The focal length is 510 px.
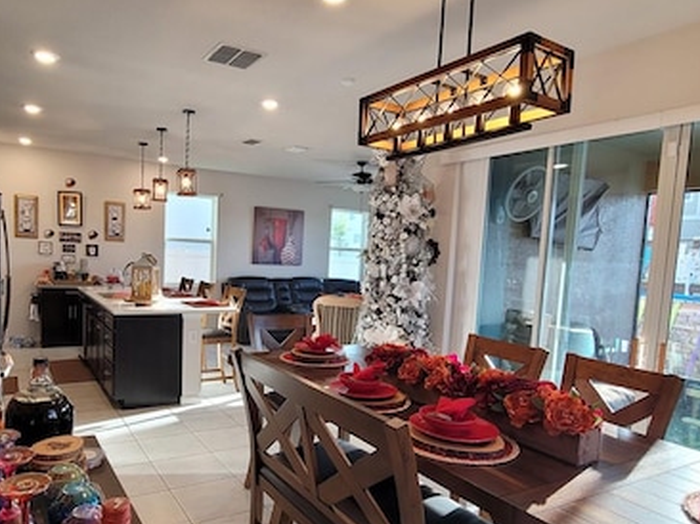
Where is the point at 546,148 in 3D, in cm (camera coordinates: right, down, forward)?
(138, -80, 396)

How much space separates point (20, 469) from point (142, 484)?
209 centimetres

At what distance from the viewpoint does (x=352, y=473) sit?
56.7 inches

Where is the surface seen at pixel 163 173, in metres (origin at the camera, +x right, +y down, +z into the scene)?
(-2.87, -1.33, 7.67)

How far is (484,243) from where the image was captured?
4451 millimetres

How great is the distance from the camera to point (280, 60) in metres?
3.56

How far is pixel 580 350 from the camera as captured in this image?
3780 millimetres

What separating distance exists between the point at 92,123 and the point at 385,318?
371cm

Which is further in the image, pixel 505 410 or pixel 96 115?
pixel 96 115

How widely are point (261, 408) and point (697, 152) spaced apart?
2.85 m

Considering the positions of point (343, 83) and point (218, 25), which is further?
point (343, 83)

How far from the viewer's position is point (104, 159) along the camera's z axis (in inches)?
284

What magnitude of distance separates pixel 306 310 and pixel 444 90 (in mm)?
6687

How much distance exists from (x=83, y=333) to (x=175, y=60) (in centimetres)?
386

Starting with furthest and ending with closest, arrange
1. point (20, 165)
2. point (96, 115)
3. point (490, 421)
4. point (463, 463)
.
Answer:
point (20, 165) > point (96, 115) > point (490, 421) > point (463, 463)

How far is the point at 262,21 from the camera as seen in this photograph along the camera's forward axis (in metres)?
2.99

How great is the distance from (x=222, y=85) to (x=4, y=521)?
12.5ft

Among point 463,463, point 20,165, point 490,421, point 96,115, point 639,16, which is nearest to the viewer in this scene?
point 463,463

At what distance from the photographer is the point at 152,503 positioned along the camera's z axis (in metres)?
2.64

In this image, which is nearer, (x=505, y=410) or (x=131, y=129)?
(x=505, y=410)

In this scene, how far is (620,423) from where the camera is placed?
1971mm

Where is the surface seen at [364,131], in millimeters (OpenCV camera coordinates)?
(48, -569, 2347)

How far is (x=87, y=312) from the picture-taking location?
554 cm
